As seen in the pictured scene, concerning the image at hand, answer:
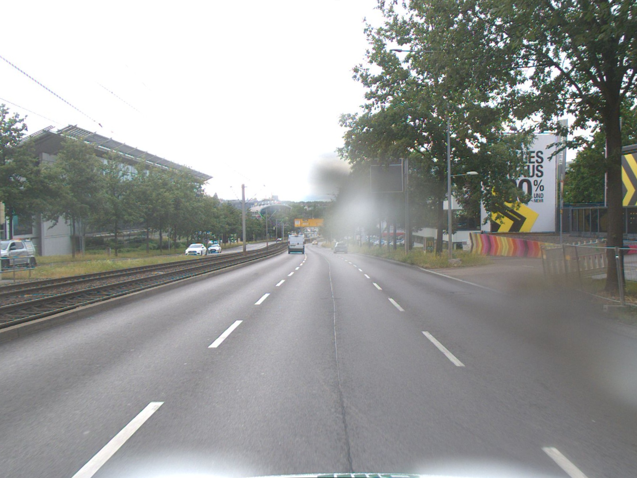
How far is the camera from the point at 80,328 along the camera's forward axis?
1083 centimetres

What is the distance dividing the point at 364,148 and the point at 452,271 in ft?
35.5

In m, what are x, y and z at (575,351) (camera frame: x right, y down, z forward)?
(3.56, 1.49, 8.84)

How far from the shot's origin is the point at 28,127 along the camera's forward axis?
51.9 meters

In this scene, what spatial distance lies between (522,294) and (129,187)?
65976 millimetres

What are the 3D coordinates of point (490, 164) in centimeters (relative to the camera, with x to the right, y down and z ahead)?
(973, -401, 3608)

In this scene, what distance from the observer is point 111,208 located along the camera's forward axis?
207 ft

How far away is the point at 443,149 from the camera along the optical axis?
121ft

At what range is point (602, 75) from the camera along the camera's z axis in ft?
47.3

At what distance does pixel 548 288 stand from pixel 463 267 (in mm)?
14964

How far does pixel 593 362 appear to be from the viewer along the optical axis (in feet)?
26.3

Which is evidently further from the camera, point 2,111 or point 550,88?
point 2,111

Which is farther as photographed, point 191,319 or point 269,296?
point 269,296

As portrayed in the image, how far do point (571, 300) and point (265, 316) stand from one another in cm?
650

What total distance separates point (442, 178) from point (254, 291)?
22933 mm

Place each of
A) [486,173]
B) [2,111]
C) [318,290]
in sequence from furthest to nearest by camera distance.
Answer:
[2,111]
[486,173]
[318,290]

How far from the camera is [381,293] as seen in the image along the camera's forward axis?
1796 cm

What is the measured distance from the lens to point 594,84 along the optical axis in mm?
14590

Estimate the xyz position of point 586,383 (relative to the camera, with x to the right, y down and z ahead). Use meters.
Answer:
(2.91, 1.49, 6.93)

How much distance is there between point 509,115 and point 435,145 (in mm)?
21038

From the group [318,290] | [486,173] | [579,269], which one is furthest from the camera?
[486,173]

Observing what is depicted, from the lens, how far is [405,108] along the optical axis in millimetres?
34480

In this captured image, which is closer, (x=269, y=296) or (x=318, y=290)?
(x=269, y=296)
